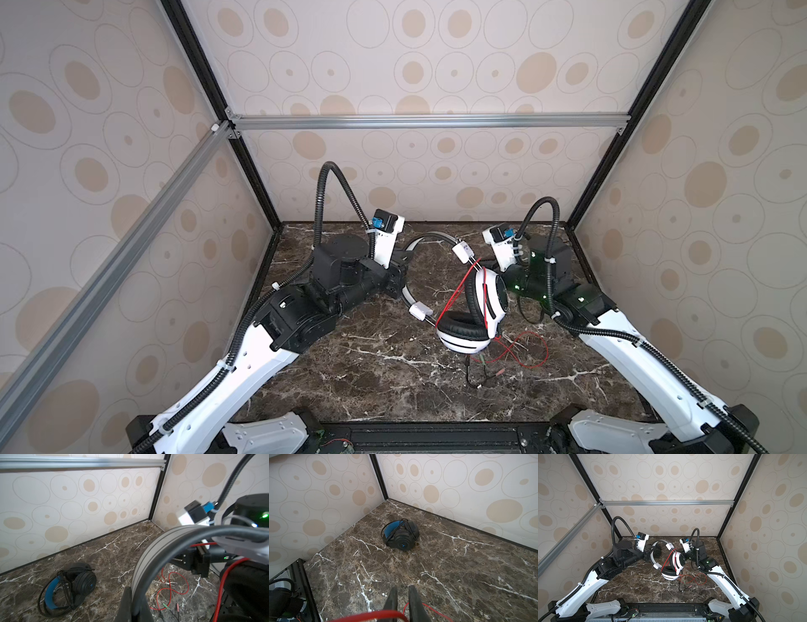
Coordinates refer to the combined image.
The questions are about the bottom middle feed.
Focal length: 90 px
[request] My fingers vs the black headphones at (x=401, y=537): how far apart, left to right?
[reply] 0.3 cm to the left.
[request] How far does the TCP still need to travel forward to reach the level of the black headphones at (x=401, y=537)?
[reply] 30.3 cm.
